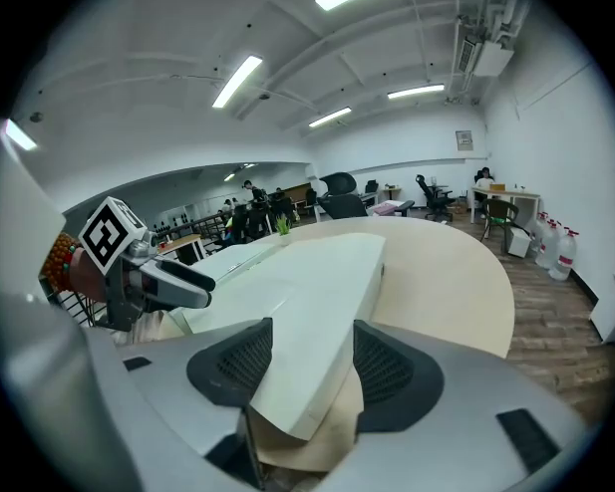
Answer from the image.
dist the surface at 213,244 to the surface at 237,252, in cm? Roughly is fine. Approximately 339 cm
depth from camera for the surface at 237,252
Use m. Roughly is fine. Approximately 0.44 m
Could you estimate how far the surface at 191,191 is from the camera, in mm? Approximately 4546 mm
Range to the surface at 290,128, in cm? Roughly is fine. Approximately 435 cm
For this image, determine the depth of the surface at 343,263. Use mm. Approximately 172 mm
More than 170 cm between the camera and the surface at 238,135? Yes
